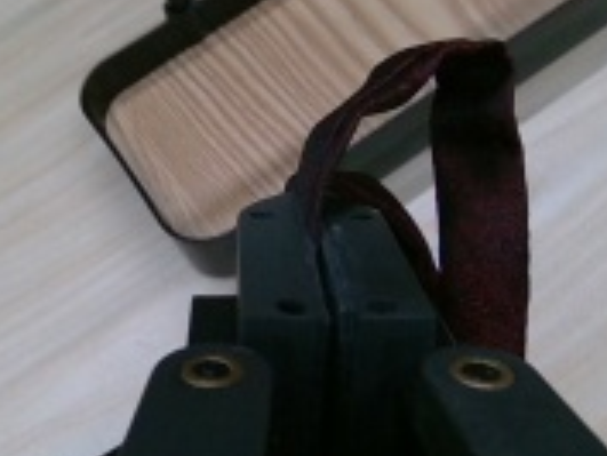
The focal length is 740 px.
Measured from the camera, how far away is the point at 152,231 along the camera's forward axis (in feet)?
0.918

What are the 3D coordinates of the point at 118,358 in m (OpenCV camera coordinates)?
(-0.066, 0.046, 0.257)

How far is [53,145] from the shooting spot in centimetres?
30.8

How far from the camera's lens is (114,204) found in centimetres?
28.9

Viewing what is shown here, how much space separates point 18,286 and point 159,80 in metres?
0.098

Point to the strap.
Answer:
(461, 173)

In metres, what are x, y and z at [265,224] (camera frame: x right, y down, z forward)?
(-0.006, 0.000, 0.118)

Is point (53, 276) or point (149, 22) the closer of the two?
point (53, 276)

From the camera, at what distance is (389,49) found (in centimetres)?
28.8

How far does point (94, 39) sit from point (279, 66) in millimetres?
98

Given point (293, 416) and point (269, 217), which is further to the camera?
point (269, 217)

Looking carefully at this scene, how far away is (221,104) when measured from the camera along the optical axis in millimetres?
287

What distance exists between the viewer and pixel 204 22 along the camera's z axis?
11.75 inches

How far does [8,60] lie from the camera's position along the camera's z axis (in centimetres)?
33.7

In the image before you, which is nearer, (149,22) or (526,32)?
(526,32)

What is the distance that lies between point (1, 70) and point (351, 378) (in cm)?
30.1

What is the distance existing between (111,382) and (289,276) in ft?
0.576

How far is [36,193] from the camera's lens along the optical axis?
29.7cm
